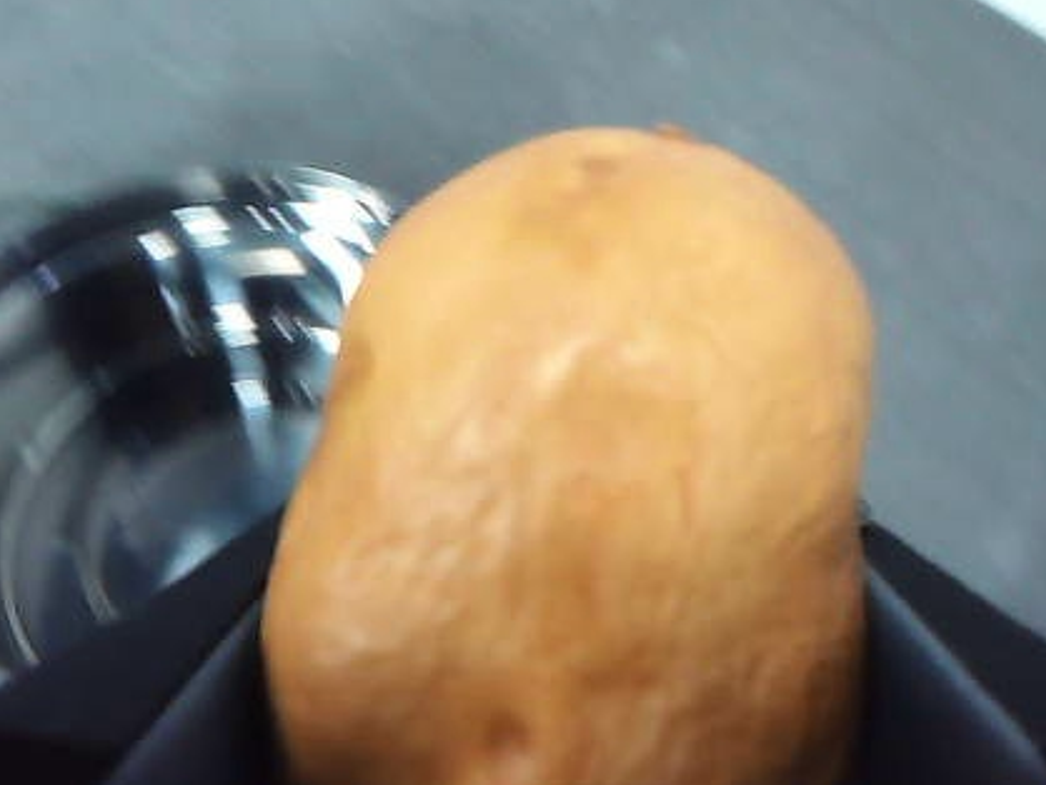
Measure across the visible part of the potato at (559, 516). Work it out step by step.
True size ~ 4.9 cm
Edges: (288, 507), (860, 526)
Apparent size = sqrt((860 - 288)**2 + (526 - 507)**2) = 572 px
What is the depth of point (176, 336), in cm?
49.4
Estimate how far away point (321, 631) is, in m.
0.086
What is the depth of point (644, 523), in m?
0.082
